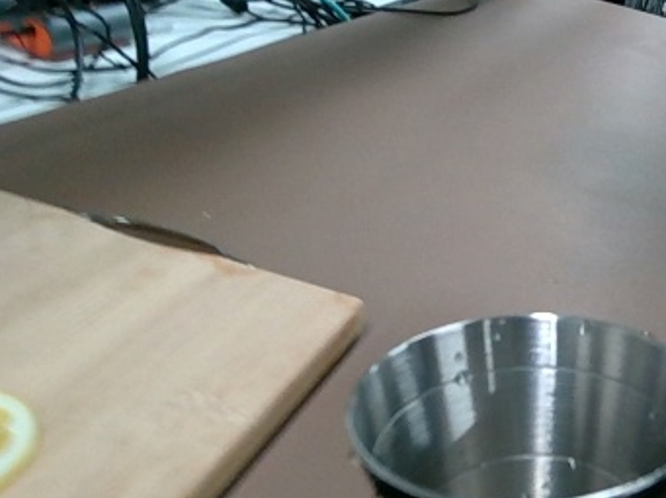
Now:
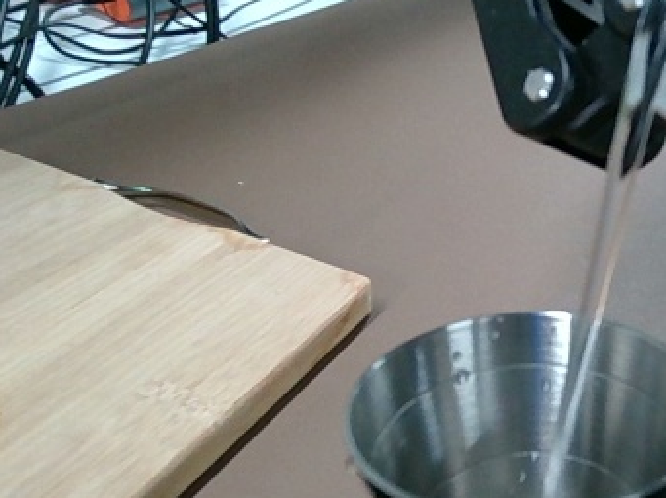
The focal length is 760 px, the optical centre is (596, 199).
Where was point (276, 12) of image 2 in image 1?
[201, 52]
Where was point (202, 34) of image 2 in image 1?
[130, 71]
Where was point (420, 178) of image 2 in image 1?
[379, 212]
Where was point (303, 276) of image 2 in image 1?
[300, 297]
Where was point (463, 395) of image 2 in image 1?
moved
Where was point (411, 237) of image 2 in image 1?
[382, 264]
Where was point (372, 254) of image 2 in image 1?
[349, 280]
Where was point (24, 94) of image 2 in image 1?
out of view
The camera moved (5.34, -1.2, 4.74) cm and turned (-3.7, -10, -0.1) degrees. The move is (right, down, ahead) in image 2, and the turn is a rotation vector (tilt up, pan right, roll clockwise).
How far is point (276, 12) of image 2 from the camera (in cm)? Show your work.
In image 1: (201, 52)
Lens distortion: small
Without the rotation = (201, 52) rotated by (3.7, 10, 0.1) degrees = (353, 12)
Disparity in x = 353 − 276 = 77 px
Pixels from centre = 353 − 596 = -243 px
Depth = (focal length × move right − pixels from centre × move ahead) / disparity = (760 × 5.34 − (-243) × 4.74) / 77 = (4058.4 − (-1151.82)) / 77 = 5210.22 / 77 = 67.7 cm
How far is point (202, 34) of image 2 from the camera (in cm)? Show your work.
In image 1: (130, 71)
Lens distortion: small
Without the rotation = (130, 71) rotated by (3.7, 10, 0.1) degrees = (292, 32)
Disparity in x = 292 − 202 = 90 px
Pixels from centre = 292 − 596 = -304 px
Depth = (focal length × move right − pixels from centre × move ahead) / disparity = (760 × 5.34 − (-304) × 4.74) / 90 = (4058.4 − (-1440.96)) / 90 = 5499.36 / 90 = 61.1 cm
